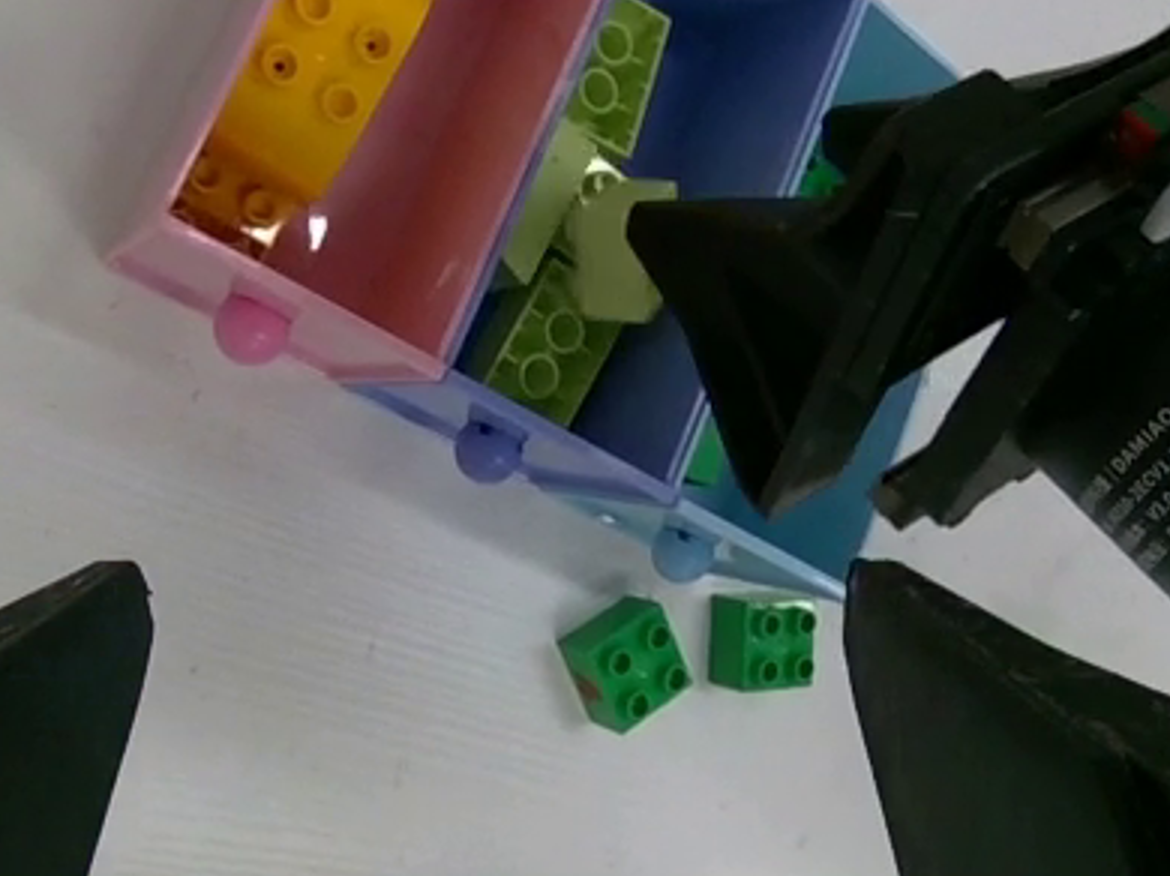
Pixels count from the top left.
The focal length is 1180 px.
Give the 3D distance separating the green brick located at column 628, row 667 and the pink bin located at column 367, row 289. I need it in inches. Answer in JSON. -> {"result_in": 5.6}
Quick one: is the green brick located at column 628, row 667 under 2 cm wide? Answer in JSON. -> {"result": false}
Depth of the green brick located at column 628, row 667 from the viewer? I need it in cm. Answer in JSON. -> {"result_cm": 37.2}
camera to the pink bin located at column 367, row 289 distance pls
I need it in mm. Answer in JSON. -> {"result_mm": 345}
